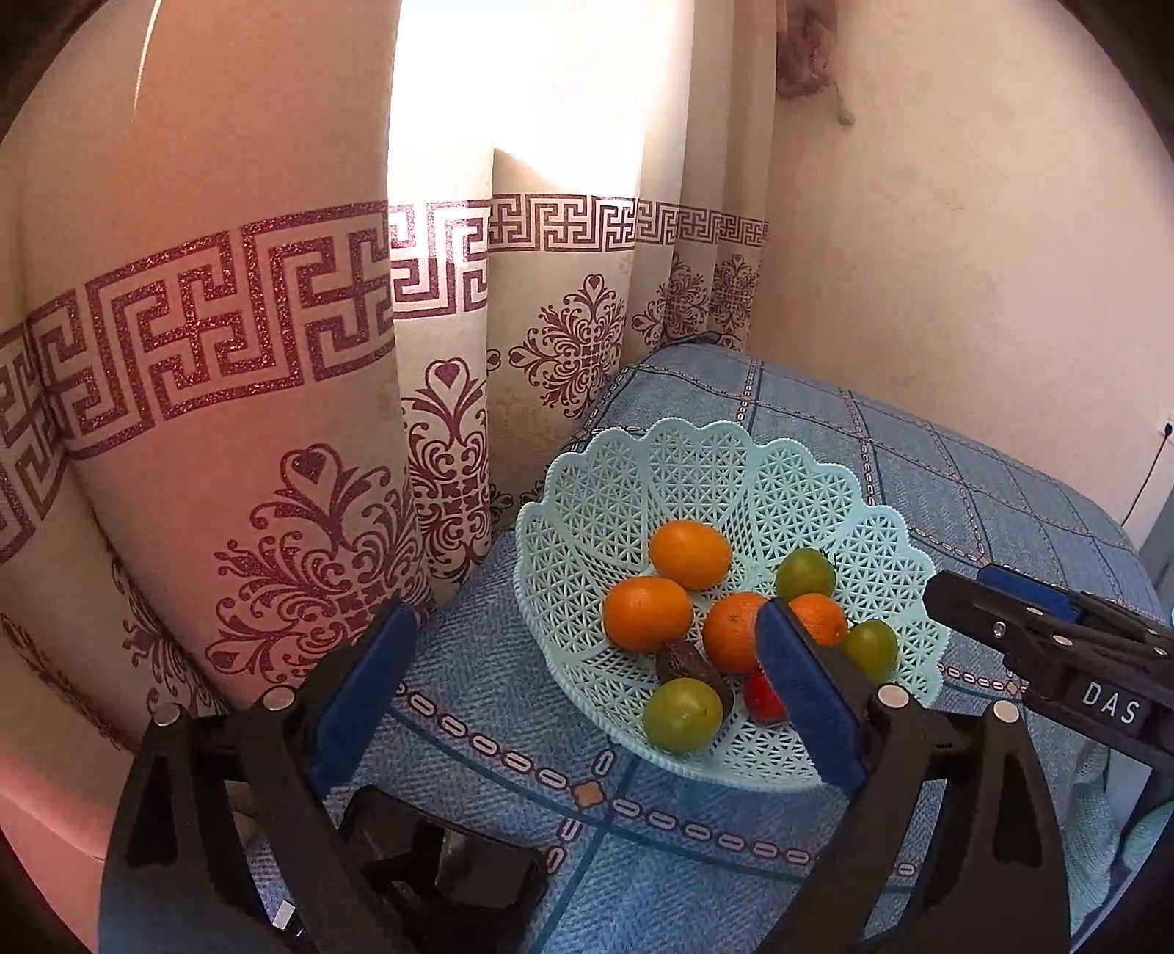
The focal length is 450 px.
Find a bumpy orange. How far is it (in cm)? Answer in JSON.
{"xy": [646, 610], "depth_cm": 19.0}
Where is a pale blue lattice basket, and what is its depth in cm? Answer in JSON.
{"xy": [772, 498], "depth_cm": 26.8}
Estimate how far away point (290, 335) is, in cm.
10.1
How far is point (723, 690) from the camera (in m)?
0.16
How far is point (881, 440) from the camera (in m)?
0.39
